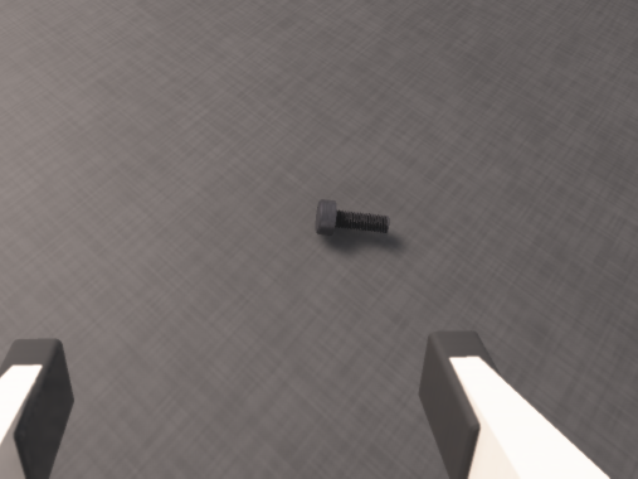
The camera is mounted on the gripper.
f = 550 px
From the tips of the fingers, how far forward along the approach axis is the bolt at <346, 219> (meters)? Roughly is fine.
0.11m
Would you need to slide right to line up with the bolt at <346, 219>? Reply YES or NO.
YES
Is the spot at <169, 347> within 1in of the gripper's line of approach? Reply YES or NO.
NO
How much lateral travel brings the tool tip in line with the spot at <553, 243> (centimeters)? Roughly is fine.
14cm right
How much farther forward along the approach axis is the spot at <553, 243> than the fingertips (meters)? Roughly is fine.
0.12m
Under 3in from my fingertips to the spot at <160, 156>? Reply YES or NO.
NO
